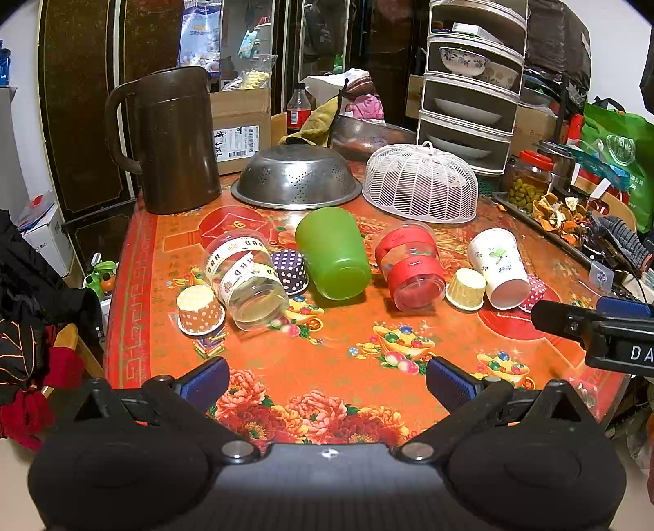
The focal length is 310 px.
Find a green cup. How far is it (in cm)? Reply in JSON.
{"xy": [332, 253], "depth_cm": 28.9}
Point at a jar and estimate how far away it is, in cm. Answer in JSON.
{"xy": [531, 180], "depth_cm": 51.1}
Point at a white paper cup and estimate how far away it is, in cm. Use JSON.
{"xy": [500, 267], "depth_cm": 29.7}
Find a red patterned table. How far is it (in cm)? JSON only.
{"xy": [346, 338], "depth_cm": 28.2}
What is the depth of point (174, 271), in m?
0.349
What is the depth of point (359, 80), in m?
0.608
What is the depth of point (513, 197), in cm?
55.7
